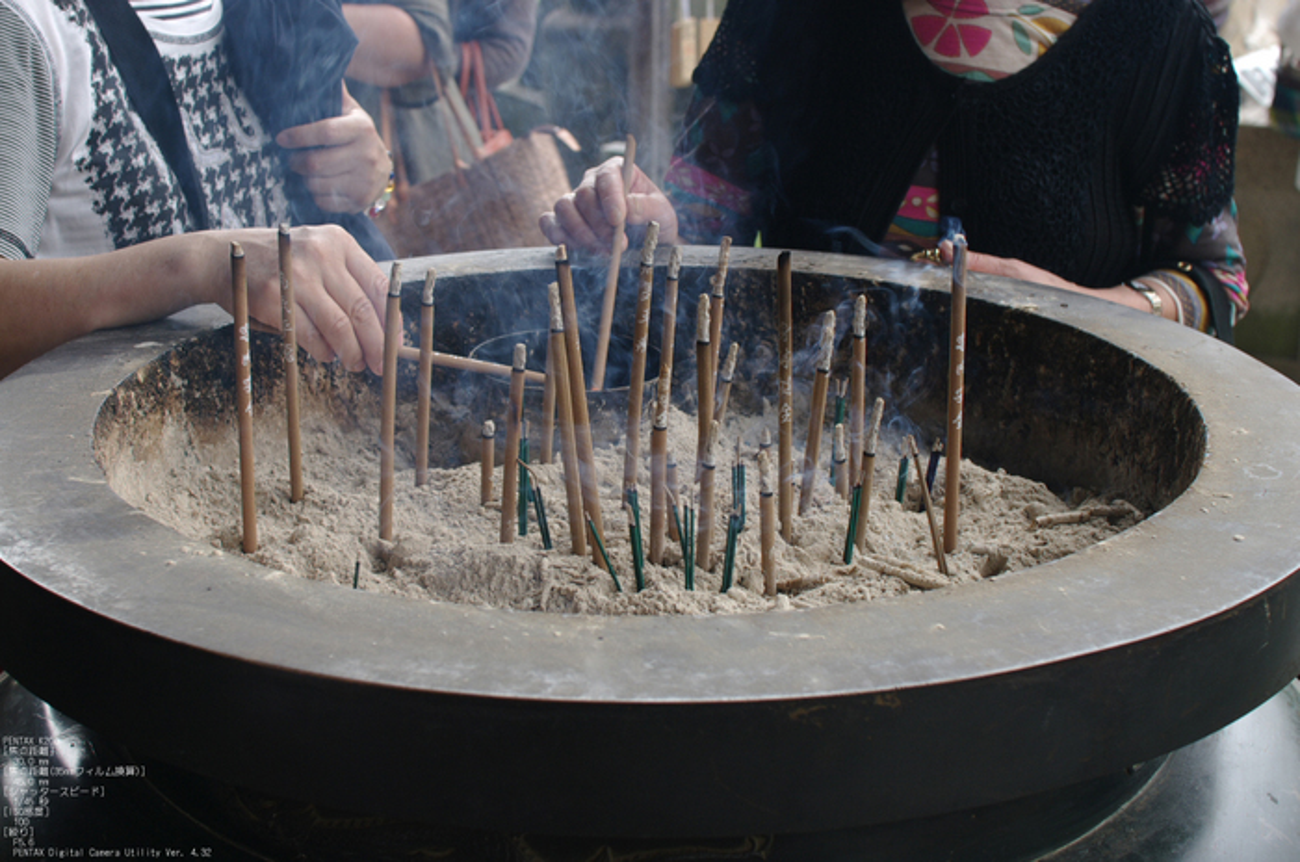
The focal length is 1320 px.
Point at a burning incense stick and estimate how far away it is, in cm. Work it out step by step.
Pixel: (955, 402)
Edge pixels: (948, 550), (959, 235)
Size in the image = √((959 - 948)² + (550 - 235)²) = 315 px
Physical size ≈ 23.0 cm
Distance = focal length · physical size / size in the image = 1320 · 23.0 / 315 = 96.4 cm
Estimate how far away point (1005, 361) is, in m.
1.255
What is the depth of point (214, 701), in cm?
70.1
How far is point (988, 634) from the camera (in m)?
0.716
